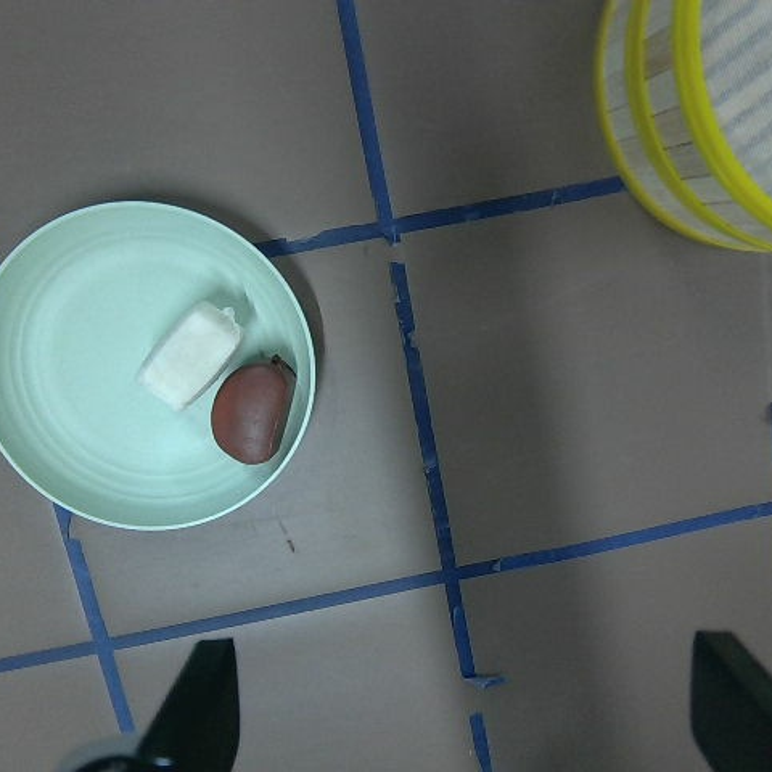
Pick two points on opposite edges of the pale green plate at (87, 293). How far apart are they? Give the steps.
True size ≈ 19.8 cm
Edge pixels: (143, 203), (143, 528)
Size in pixels = 528 - 203 = 325 px
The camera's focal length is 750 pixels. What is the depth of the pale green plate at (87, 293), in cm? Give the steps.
Depth = focal length · true size / size in pixels = 750 · 19.8 / 325 = 45.7 cm
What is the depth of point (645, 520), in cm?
52.0
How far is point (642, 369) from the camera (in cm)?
49.6
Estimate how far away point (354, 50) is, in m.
0.439
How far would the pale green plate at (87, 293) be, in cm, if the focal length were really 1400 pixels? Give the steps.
Depth = focal length · true size / size in pixels = 1400 · 19.8 / 325 = 85.3 cm
